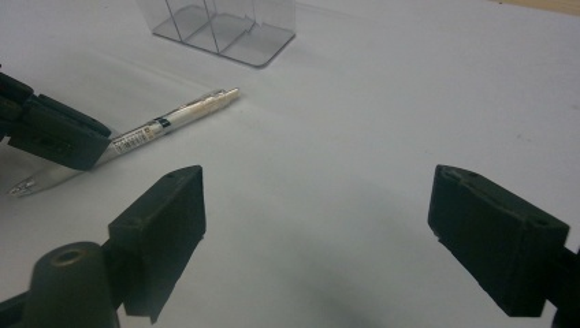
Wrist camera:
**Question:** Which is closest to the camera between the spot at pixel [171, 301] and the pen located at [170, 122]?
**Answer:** The spot at pixel [171, 301]

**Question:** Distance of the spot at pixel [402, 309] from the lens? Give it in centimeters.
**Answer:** 13.1 centimeters

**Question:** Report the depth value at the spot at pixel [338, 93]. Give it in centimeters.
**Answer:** 21.7 centimeters

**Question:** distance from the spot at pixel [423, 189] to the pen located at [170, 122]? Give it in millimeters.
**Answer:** 165 millimeters

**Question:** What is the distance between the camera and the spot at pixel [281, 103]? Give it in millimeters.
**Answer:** 214 millimeters

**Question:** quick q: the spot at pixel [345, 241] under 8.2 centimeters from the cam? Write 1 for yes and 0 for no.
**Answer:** 0

